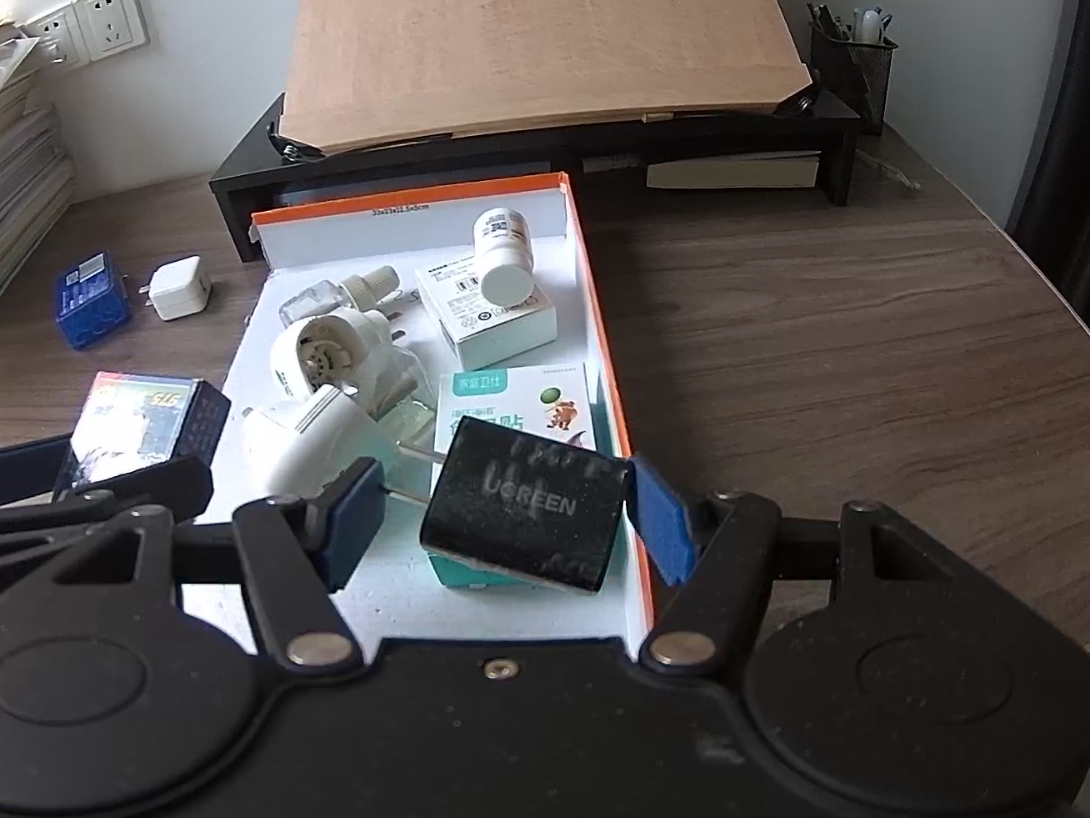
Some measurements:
Camera depth of the pen holder seen at [852, 62] relative to the white carton seen at [491, 314]: farther.
To reach the pen holder seen at [852, 62], the black UGREEN charger would have to move horizontally in the image, toward the right.
depth from camera, the white bottle vs the black UGREEN charger: farther
